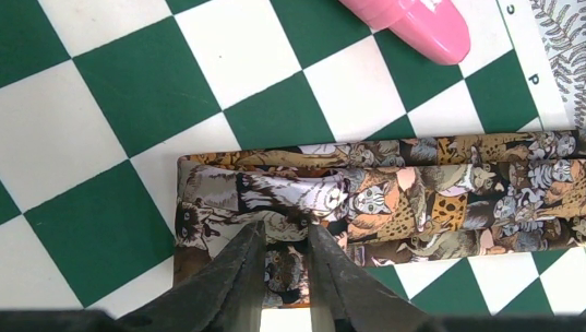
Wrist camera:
point (284,215) depth value = 0.147 meters
distance camera to point (464,165) = 0.198 meters
farther object (point (444,45) | point (501,116)) = Point (501,116)
depth reading for point (146,212) = 0.162 meters
point (552,152) z distance from camera = 0.230 meters
point (146,95) camera distance = 0.161 meters
